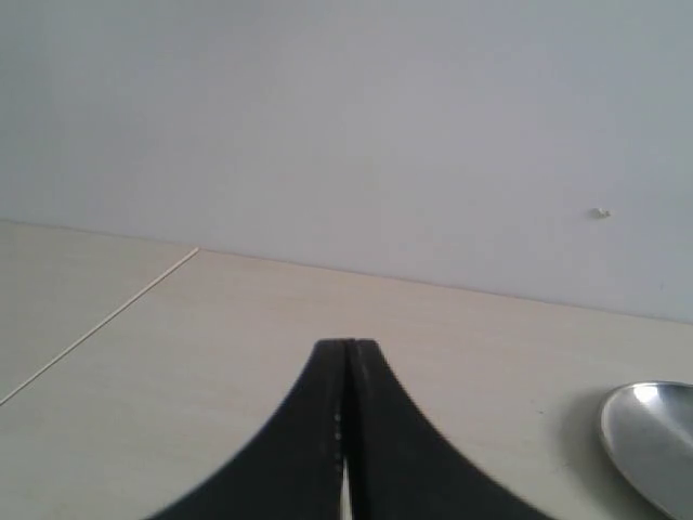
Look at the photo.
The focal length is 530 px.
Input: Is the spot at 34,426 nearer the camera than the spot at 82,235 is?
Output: Yes.
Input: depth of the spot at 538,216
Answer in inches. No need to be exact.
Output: 25
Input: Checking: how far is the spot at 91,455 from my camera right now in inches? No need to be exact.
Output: 16
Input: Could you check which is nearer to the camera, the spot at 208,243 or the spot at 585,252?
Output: spot at 585,252
